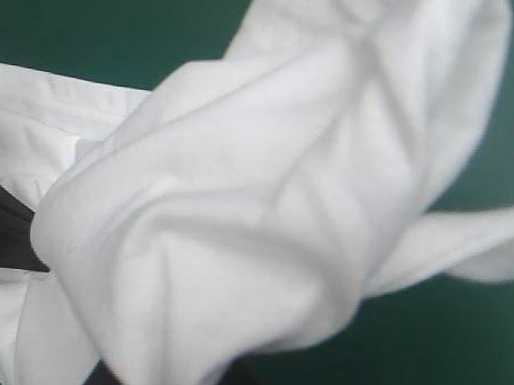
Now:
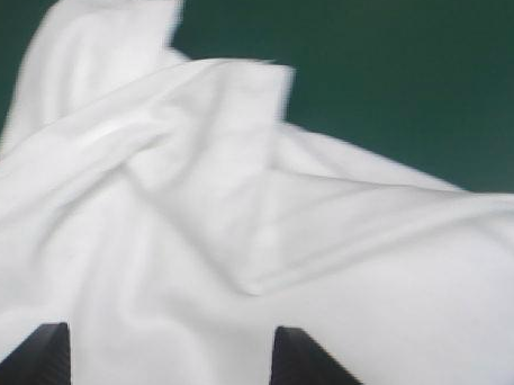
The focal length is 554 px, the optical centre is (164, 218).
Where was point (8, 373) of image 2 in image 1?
on the gripper
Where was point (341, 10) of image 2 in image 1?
out of view
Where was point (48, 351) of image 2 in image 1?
on the gripper
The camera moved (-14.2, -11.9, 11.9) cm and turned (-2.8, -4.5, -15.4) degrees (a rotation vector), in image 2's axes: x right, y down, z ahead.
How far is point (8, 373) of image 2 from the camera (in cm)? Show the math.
In image 1: it moves with the camera, so can't triangulate
Estimated depth ≈ 9.5 cm
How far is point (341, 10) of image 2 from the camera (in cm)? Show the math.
In image 1: out of view, so can't triangulate
Estimated depth ≈ 26.6 cm
